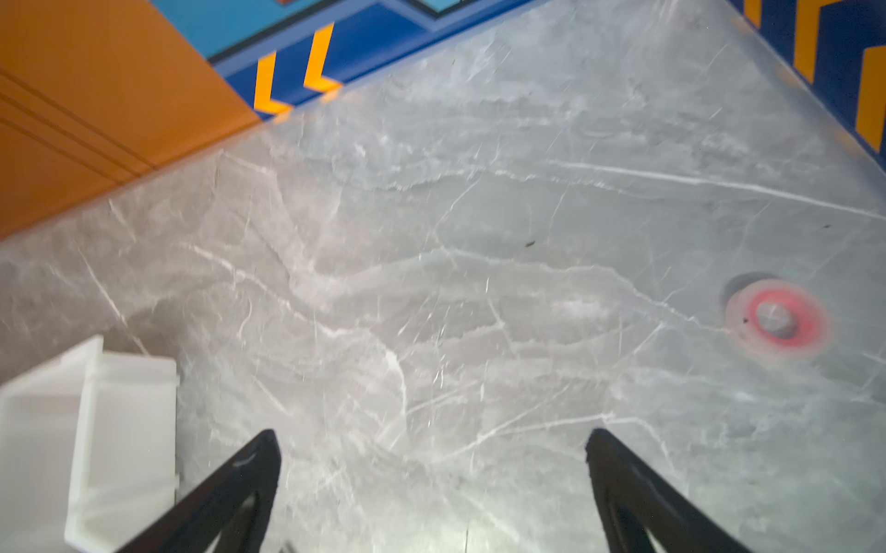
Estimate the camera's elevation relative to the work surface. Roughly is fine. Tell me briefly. The camera is at 264 mm.
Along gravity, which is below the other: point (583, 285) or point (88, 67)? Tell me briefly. Point (583, 285) is lower.
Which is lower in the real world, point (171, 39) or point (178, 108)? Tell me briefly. It's point (178, 108).
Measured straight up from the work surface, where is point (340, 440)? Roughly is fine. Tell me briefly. Its height is 0 mm.
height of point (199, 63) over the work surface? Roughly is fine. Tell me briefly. Its height is 76 mm.
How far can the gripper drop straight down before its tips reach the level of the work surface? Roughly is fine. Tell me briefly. I'd estimate 161 mm.
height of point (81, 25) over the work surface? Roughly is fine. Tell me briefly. Its height is 150 mm.
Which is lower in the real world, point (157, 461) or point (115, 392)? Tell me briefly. It's point (157, 461).
